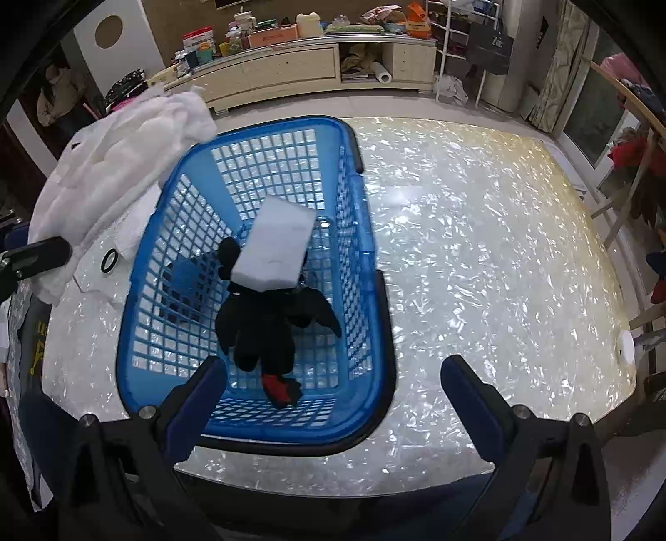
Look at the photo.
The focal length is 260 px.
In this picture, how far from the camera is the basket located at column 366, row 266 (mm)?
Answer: The camera is 142mm from the basket located at column 366, row 266.
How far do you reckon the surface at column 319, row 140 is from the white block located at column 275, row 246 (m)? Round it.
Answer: Approximately 0.12m.
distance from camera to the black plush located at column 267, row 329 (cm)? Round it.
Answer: The black plush located at column 267, row 329 sits about 22cm away.
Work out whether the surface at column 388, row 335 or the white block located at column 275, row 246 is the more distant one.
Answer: The white block located at column 275, row 246.
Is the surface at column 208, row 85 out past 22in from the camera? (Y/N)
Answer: Y.
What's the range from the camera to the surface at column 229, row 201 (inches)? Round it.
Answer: I'd estimate 11in.
